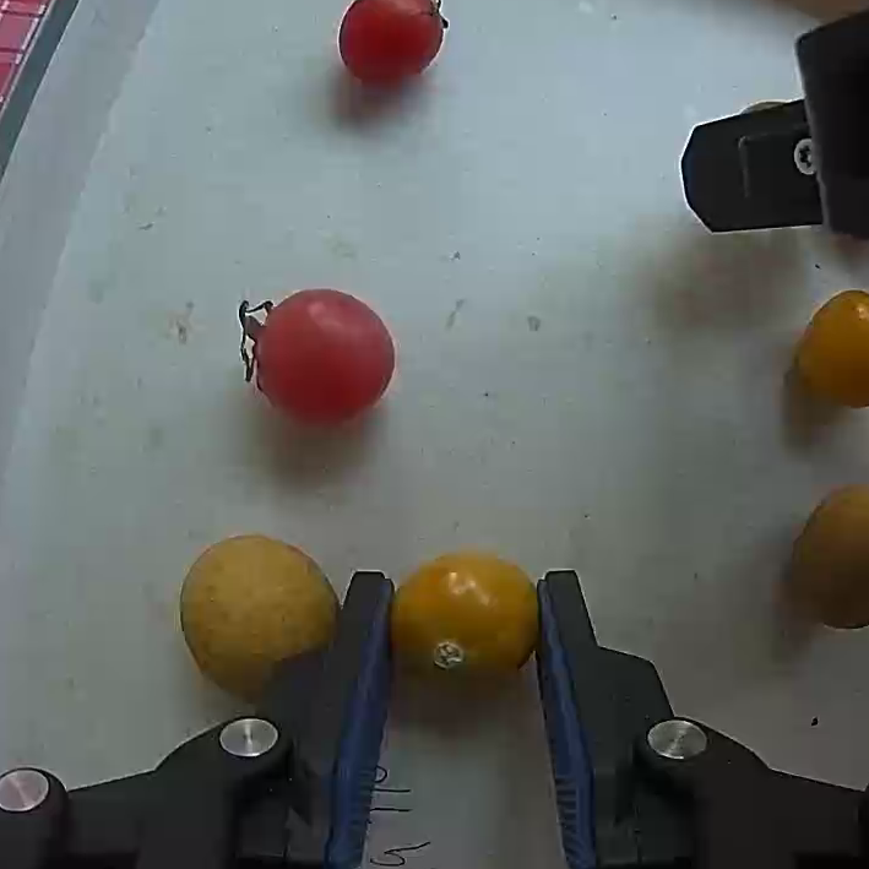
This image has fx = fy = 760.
[request] When the white tray seen at [55, 250] is moved to the yellow cherry tomato seen at [462, 614], does it go right or left in the photo?
[reply] Right.
[request] Hey, can you tell me if the yellow cherry tomato seen at [462, 614] is wider than 4 centimetres? (Y/N)
[reply] N.
[request] In the image, to move the white tray seen at [55, 250] to the yellow cherry tomato seen at [462, 614], is the direction down or up?
[reply] Down.
